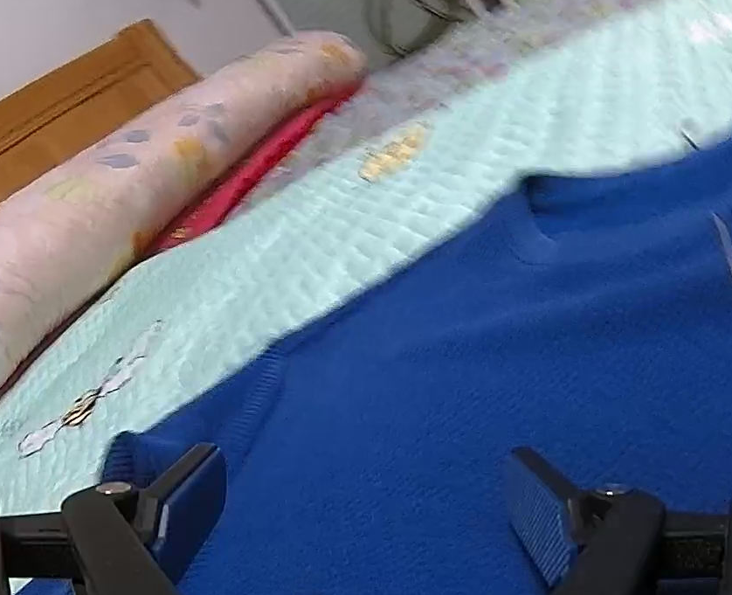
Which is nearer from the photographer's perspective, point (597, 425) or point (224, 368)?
point (597, 425)

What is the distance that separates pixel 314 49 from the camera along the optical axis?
1.472 meters

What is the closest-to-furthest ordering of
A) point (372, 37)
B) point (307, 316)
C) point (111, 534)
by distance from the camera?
1. point (111, 534)
2. point (307, 316)
3. point (372, 37)

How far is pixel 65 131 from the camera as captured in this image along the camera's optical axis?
142.1cm

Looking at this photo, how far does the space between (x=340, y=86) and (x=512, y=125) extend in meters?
1.095

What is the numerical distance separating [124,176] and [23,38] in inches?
38.35

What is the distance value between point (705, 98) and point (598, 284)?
17.0cm

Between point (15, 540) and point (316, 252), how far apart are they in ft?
1.378

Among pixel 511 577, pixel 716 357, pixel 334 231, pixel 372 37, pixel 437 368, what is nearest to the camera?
pixel 511 577

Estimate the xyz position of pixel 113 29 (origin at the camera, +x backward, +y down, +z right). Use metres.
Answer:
(-1.826, -0.848, -0.797)

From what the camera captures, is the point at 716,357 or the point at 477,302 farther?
the point at 477,302

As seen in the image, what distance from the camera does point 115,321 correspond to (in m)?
0.824

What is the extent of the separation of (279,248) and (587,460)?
0.464 meters

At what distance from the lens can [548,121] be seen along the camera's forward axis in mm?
431

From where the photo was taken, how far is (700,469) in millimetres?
130

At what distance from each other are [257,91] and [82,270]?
0.567 metres

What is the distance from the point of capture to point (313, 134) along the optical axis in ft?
4.319

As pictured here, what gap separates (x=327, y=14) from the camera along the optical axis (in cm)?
234.2

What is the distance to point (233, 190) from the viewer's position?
45.63 inches

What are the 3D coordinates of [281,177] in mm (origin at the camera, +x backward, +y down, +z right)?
(-1086, -203, -143)

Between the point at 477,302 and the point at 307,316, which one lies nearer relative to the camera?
the point at 477,302

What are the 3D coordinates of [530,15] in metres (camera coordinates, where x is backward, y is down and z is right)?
(-0.912, -0.434, 0.252)

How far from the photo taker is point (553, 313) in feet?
0.718
